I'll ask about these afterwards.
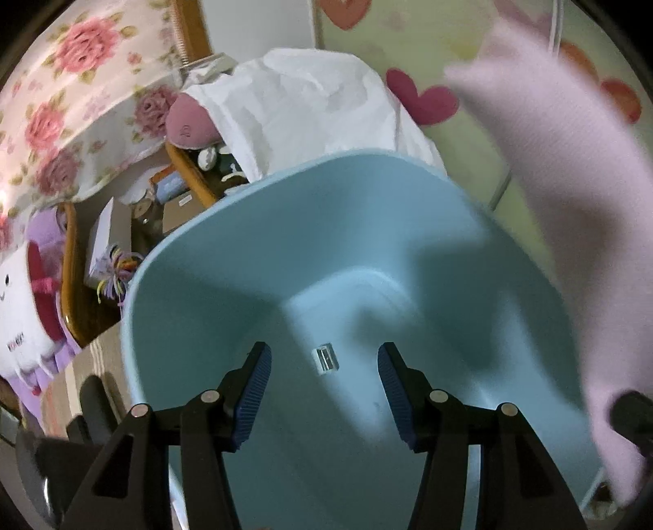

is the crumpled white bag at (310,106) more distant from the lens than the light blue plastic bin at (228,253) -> Yes.
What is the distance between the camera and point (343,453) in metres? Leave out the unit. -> 0.201
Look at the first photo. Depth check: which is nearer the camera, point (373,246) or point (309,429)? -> point (309,429)
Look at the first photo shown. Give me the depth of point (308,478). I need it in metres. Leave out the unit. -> 0.188
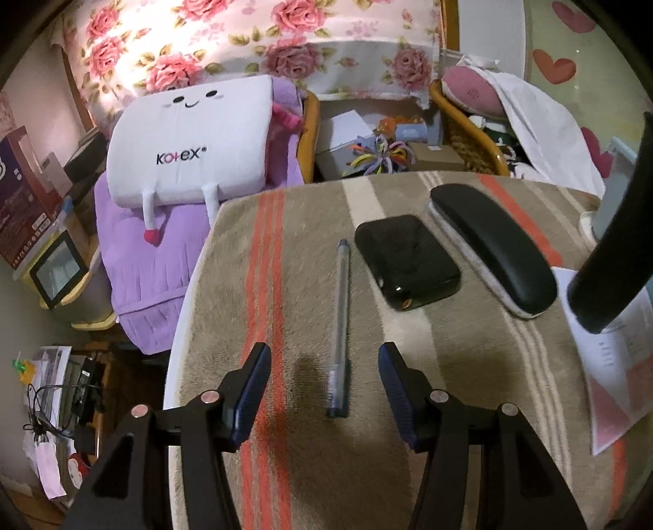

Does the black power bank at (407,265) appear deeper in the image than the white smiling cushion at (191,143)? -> No.
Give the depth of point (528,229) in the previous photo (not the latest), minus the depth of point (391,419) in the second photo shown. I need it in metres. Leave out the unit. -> 0.341
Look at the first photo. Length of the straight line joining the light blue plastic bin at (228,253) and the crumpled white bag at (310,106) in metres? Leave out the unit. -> 0.456
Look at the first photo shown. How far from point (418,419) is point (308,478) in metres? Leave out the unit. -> 0.194
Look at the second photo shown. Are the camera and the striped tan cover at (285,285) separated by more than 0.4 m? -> No.
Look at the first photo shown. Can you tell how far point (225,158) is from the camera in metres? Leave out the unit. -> 0.506
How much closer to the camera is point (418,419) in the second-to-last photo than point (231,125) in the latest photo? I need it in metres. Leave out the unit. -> 0.300
